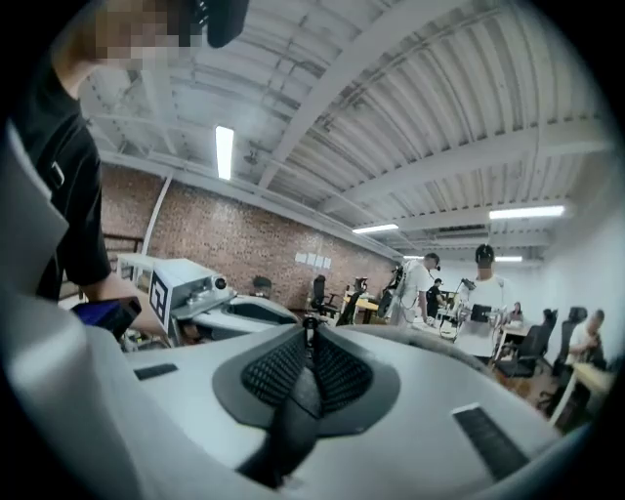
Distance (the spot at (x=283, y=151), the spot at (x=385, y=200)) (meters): 2.28
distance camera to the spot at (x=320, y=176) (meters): 2.65
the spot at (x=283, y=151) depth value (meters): 1.76
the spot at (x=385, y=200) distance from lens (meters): 2.88
